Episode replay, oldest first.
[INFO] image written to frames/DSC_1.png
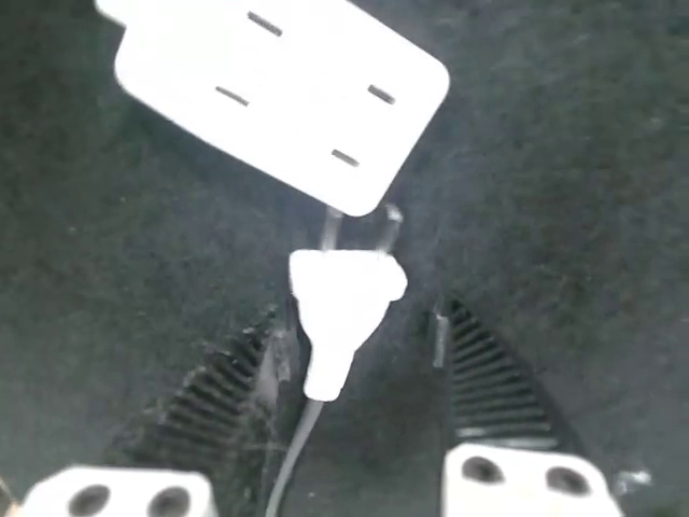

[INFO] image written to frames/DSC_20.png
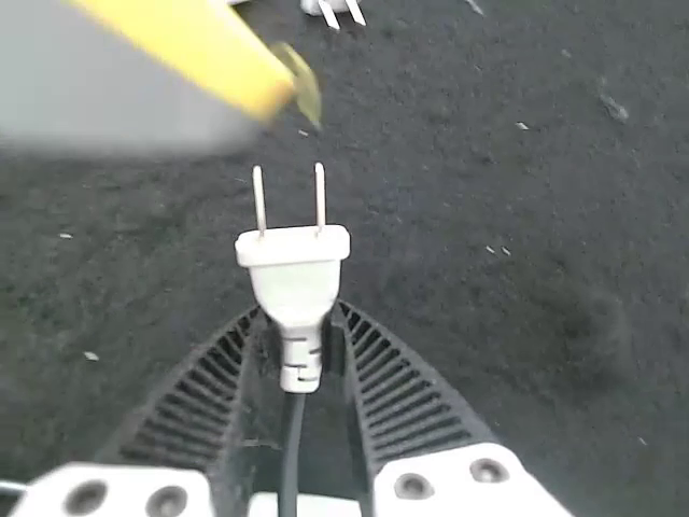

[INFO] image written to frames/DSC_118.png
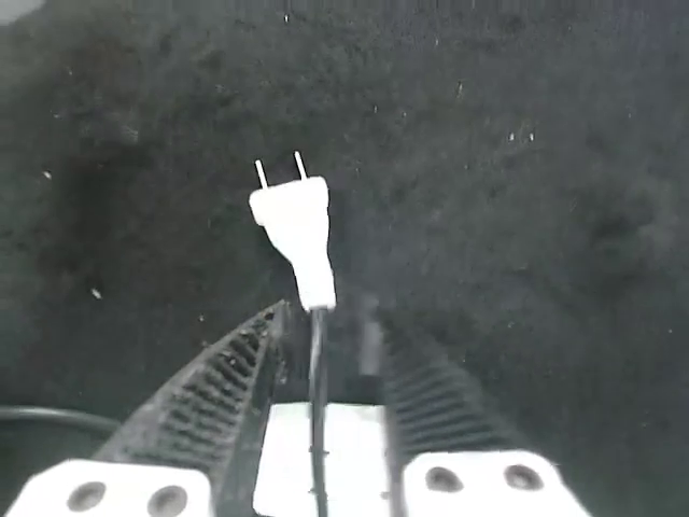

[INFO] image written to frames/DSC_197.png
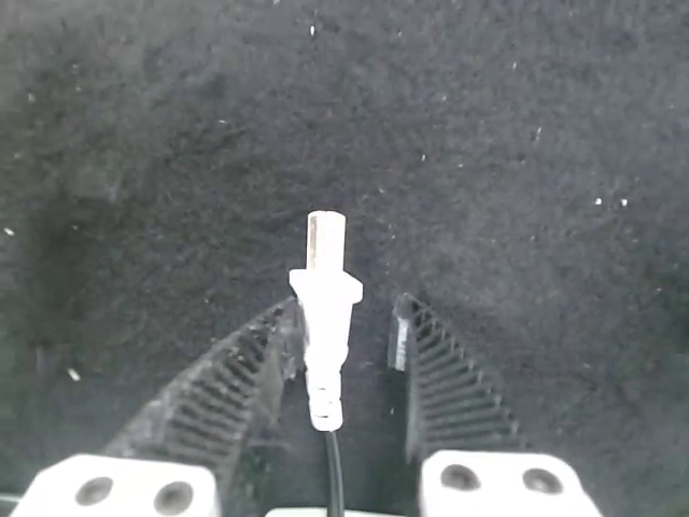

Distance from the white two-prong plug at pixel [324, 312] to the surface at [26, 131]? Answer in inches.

3.4 in

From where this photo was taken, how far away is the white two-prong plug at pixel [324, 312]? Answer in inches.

4.2 in

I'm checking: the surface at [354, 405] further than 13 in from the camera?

no

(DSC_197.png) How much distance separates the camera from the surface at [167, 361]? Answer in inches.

5.1 in

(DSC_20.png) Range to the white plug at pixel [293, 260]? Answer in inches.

4.4 in

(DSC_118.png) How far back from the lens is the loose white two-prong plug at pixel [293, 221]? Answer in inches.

5.5 in

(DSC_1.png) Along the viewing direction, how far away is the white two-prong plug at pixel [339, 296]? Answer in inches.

4.3 in

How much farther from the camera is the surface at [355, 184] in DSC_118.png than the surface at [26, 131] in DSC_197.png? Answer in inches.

1.5 in

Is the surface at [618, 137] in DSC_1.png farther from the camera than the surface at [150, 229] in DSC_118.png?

no

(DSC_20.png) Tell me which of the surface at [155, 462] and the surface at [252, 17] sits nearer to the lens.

the surface at [155, 462]

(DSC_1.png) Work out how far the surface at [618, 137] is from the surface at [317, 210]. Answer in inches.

2.7 in

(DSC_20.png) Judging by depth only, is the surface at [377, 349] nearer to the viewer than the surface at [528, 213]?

yes

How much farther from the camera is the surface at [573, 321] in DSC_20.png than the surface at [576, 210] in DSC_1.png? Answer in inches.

2.9 in

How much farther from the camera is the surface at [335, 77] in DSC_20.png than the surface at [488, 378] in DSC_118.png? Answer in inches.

1.7 in

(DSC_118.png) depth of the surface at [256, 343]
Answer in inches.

4.2 in

